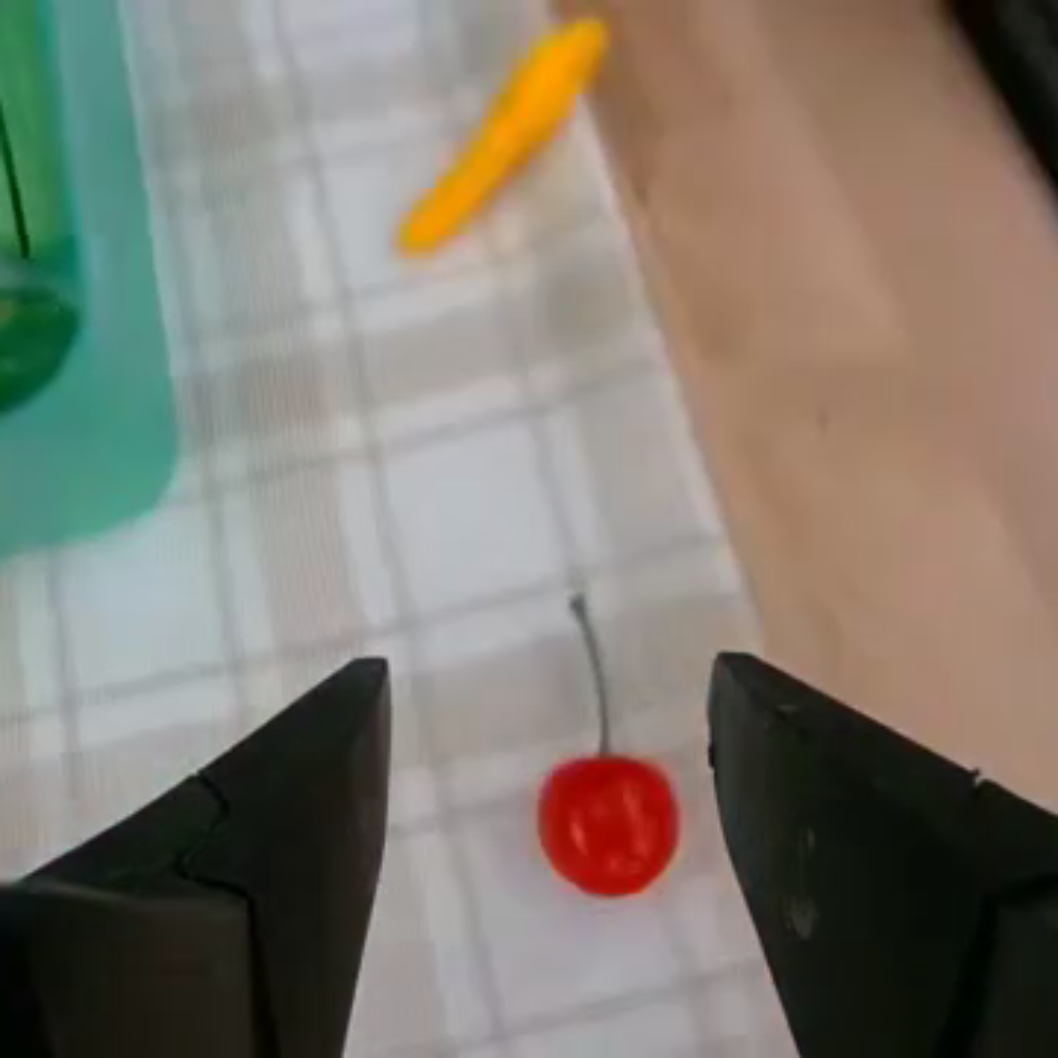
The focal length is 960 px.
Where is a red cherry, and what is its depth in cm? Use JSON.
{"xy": [606, 797], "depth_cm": 16.9}
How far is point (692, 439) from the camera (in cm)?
20.1
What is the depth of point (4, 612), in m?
0.20
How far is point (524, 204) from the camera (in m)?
0.22
